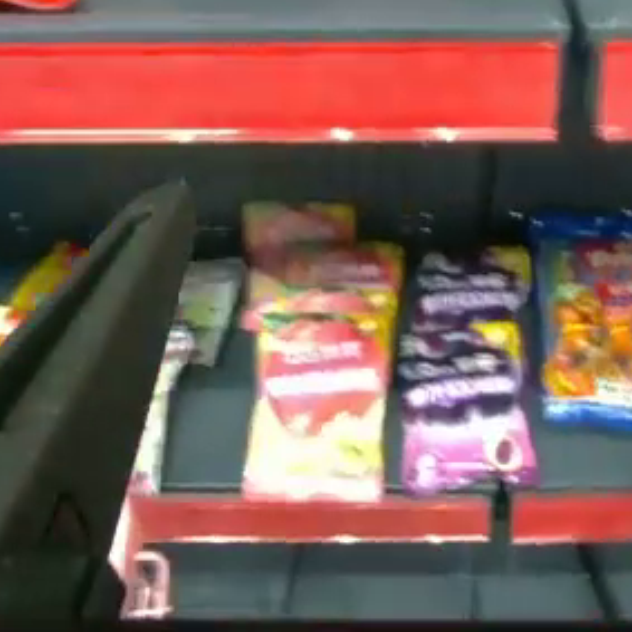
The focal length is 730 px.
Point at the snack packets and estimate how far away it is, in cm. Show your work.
Pixel: (470, 365)
Edge pixels: (397, 371), (524, 367)
Apparent span = sqrt((524 - 397)^2 + (371 - 367)^2) = 127 px
Physical span ≈ 11.4 cm
Depth = focal length * physical span / apparent span = 730 * 11.4 / 127 = 65.5 cm
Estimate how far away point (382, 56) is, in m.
0.290
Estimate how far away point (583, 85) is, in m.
0.303
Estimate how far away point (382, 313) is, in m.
0.678
